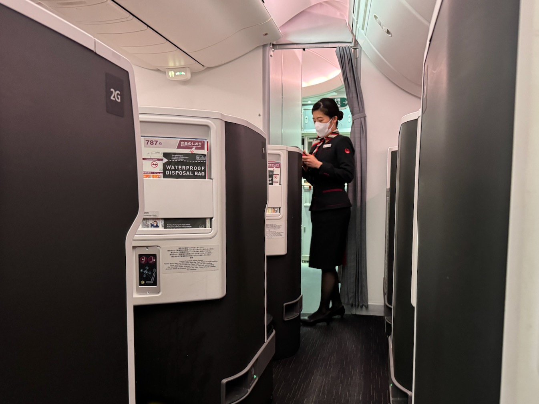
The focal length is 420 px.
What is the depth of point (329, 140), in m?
3.07
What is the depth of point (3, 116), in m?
0.92
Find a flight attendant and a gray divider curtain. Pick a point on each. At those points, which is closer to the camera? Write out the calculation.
Flight attendant: at (329, 204), depth ≈ 301.6 cm
Gray divider curtain: at (355, 190), depth ≈ 336.6 cm
Comparison: 301.6 < 336.6
Closer to the camera: flight attendant
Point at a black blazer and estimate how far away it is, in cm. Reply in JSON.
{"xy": [331, 173], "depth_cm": 292.3}
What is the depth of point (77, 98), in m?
1.03
